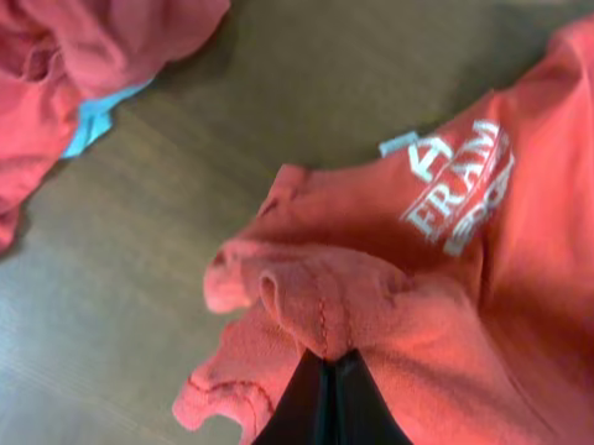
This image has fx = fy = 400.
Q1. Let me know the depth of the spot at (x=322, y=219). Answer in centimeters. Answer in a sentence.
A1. The spot at (x=322, y=219) has a depth from the camera of 28.3 centimeters.

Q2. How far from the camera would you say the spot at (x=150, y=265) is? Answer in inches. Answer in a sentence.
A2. Looking through the camera, the spot at (x=150, y=265) is about 11.4 inches away.

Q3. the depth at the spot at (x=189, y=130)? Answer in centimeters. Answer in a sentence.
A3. From the lens, the spot at (x=189, y=130) is about 30.1 centimeters away.

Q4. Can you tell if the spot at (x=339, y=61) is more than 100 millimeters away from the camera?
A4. yes

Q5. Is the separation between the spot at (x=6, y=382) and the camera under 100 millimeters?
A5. no

